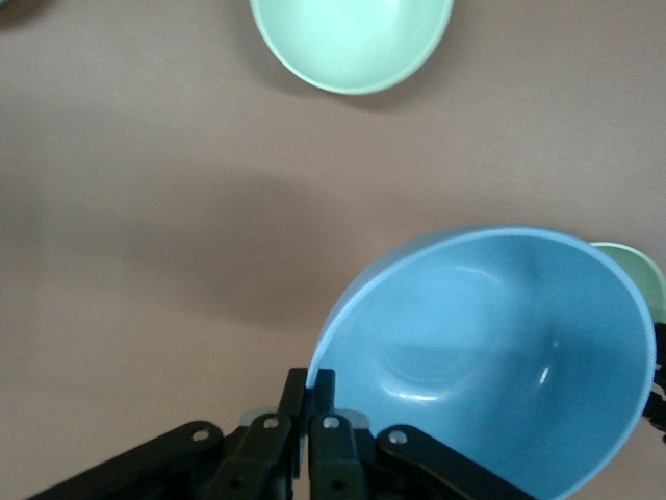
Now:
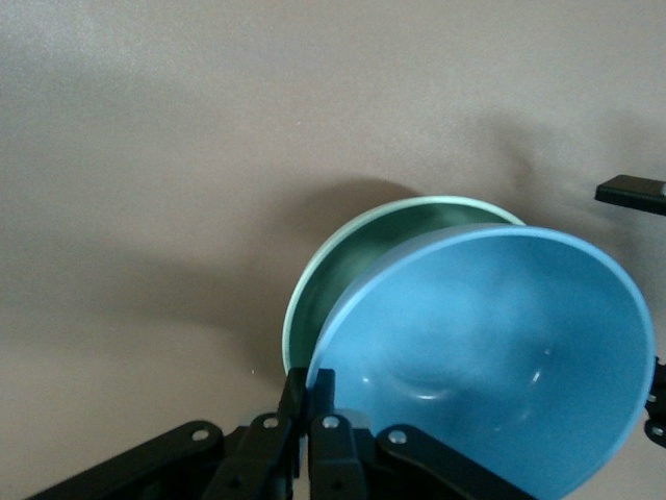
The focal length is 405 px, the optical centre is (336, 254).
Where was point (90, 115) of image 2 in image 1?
[388, 207]
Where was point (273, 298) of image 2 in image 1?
hidden
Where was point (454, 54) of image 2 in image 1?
[586, 156]
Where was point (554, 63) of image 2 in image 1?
[649, 153]
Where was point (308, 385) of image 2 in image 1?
on the gripper
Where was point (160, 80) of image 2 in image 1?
[425, 186]
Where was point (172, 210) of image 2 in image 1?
hidden
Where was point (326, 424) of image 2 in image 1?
on the gripper
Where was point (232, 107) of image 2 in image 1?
[461, 196]
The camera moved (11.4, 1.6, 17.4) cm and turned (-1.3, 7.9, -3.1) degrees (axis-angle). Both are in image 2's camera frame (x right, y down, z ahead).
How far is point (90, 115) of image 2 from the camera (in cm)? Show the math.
In image 1: (388, 207)
Lens distortion: small
Corrected for the turn = (388, 207) rotated by (1.3, -7.9, 3.1) degrees = (335, 199)
Parallax in x = 335 − 90 = 245 px
Pixels from centre = 335 − 336 = -1 px
Depth = (focal length × move right − pixels from centre × move ahead) ÷ parallax = (405 × 11.4 − (-1) × 17.4) ÷ 245 = (4617 − (-17.4)) ÷ 245 = 4634.4 ÷ 245 = 18.9 cm
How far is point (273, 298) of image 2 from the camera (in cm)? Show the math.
In image 1: hidden, so can't triangulate
Depth by eye ≈ 22.6 cm
